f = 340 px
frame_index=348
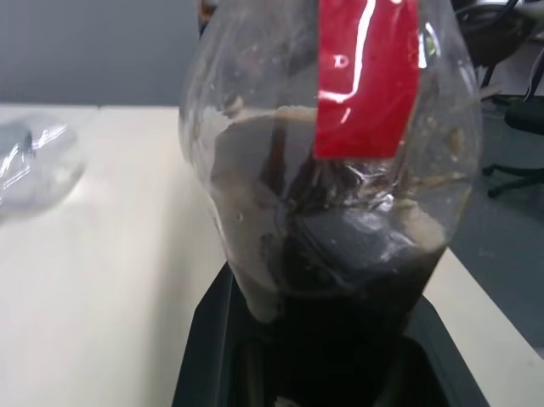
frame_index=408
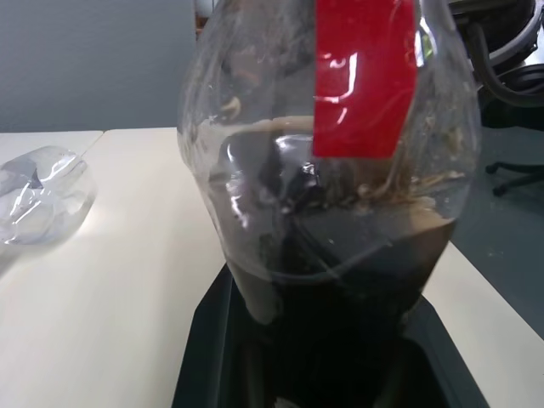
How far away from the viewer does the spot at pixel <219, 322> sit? It's about 6.2 centimeters away.
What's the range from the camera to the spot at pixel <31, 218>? 24.0 centimeters.
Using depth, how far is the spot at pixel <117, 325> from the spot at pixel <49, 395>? Around 4.6 centimeters, point to point.
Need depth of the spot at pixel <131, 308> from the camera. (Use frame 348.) Its depth is about 20.0 centimeters.
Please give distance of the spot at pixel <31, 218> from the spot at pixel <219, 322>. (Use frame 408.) Looks like 24.2 centimeters.
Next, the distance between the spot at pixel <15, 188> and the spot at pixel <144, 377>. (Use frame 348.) About 17.7 centimeters, straight-line.
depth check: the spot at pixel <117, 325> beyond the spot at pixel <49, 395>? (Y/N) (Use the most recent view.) Y
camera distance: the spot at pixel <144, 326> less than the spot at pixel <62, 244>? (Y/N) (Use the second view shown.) Y
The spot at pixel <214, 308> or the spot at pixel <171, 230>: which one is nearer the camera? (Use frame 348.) The spot at pixel <214, 308>, it seems.
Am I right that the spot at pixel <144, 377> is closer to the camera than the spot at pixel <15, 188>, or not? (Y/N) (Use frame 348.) Y
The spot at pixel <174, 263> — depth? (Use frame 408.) The spot at pixel <174, 263> sits about 25.0 centimeters away.
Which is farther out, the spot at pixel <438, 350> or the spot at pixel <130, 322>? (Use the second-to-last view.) the spot at pixel <130, 322>
